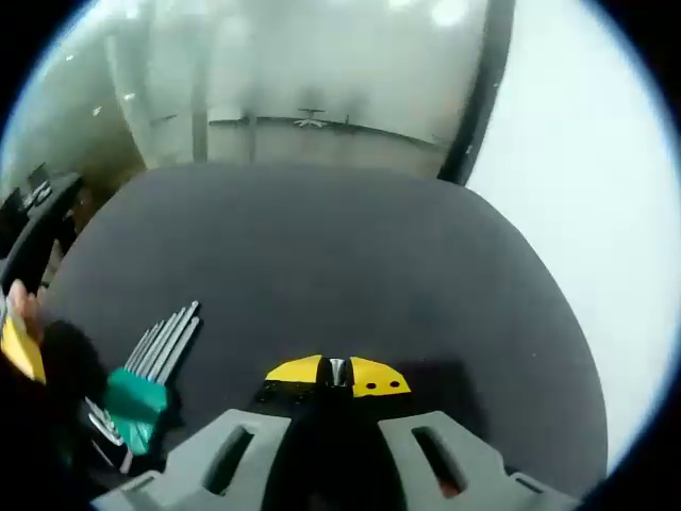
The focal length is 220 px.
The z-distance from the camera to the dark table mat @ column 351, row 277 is 179 millimetres.
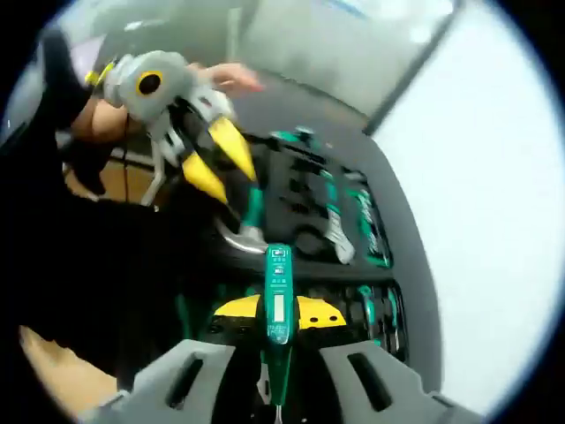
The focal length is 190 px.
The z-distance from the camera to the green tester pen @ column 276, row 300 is 104 millimetres.
